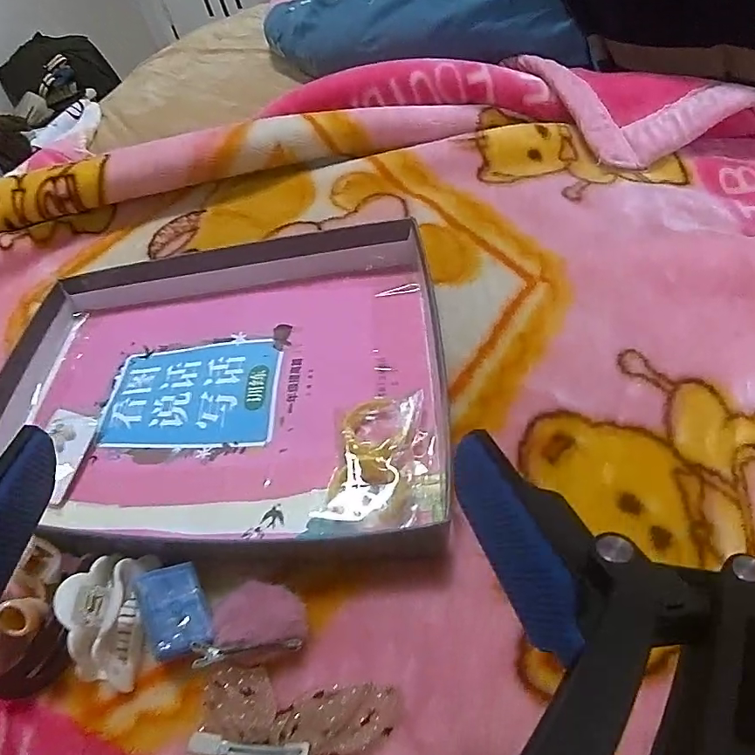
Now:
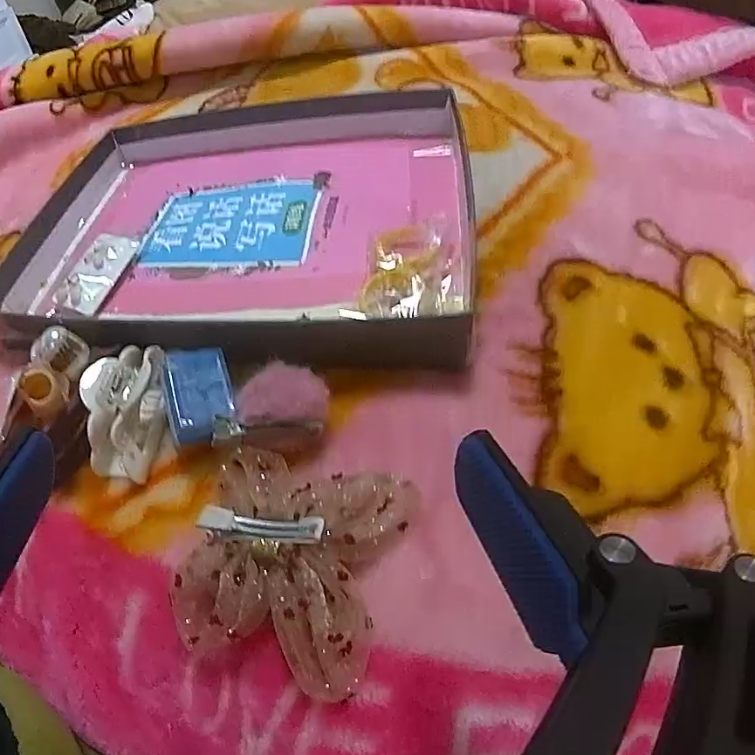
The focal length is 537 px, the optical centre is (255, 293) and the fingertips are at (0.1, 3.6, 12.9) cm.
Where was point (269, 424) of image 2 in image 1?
[246, 648]
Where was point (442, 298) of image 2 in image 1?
[417, 489]
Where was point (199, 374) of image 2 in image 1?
[172, 593]
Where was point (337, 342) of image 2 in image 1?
[309, 551]
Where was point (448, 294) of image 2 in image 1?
[422, 484]
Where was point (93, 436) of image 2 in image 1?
[75, 651]
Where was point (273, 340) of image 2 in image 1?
[244, 552]
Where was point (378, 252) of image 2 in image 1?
[345, 434]
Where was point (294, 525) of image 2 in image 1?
[280, 748]
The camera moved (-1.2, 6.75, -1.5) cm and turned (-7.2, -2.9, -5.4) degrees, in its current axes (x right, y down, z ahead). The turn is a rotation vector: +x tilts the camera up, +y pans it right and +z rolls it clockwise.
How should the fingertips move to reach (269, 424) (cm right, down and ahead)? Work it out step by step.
Same point in image 1: (246, 648)
Lens distortion: too large to triangulate
Depth by eye ≈ 21.9 cm
Right of the camera ≈ 0.6 cm
Down from the camera ≈ 5.5 cm
From the fingertips = (right, down, depth) - fingertips = (0.6, 5.5, 21.9) - (0.1, 3.6, 12.9) = (0.5, 1.9, 9.0) cm
Between the fingers? no
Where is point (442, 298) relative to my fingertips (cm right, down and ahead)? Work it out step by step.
Same point in image 1: (417, 489)
Lens distortion: too large to triangulate
Depth by eye ≈ 25.9 cm
Right of the camera ≈ 9.4 cm
Down from the camera ≈ 0.2 cm
From the fingertips = (right, down, depth) - fingertips = (9.4, 0.2, 25.9) - (0.1, 3.6, 12.9) = (9.3, -3.4, 13.0) cm
Between the fingers? no
